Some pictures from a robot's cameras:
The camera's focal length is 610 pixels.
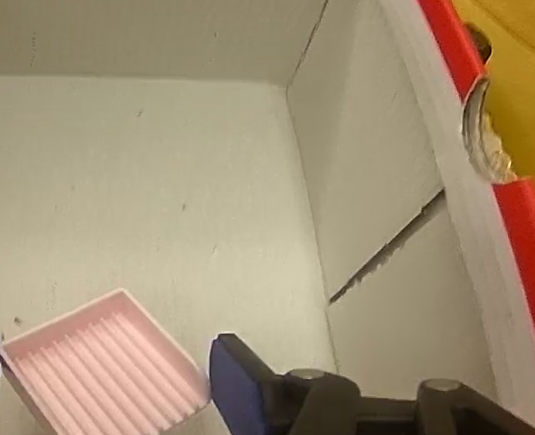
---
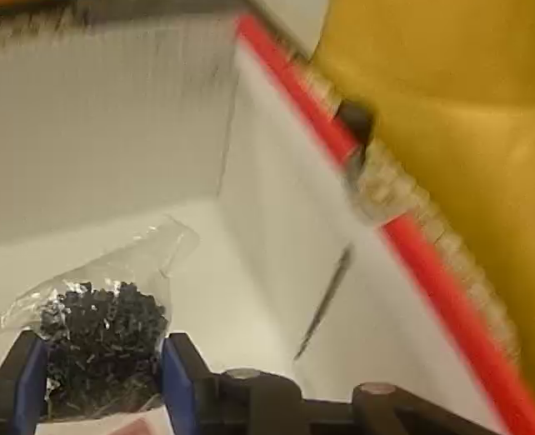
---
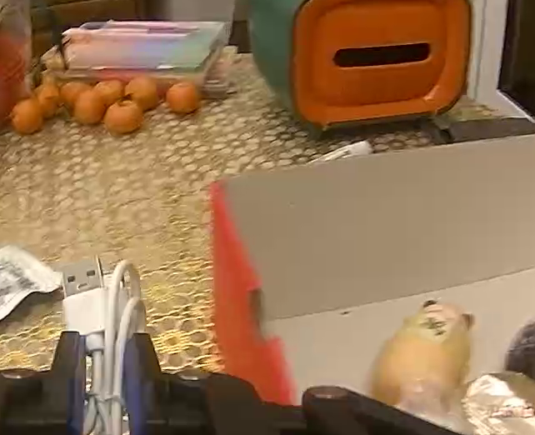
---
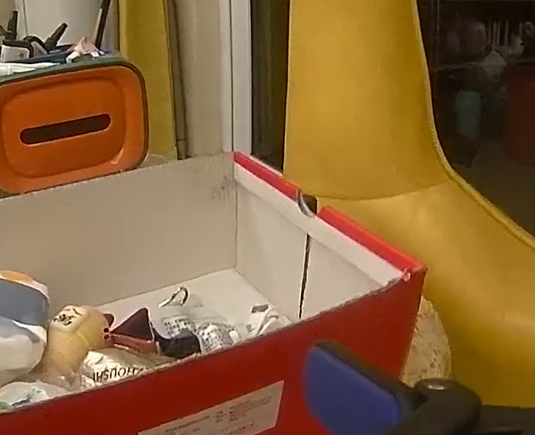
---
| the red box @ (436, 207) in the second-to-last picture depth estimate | 36.6 cm |
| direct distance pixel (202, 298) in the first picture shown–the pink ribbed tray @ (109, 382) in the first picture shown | 7.5 cm |
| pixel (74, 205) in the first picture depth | 21.1 cm |
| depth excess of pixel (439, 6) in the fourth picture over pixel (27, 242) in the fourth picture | 205.9 cm |
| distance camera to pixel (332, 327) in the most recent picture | 30.6 cm |
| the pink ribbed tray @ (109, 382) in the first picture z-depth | 13.8 cm |
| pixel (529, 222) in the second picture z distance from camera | 38.0 cm |
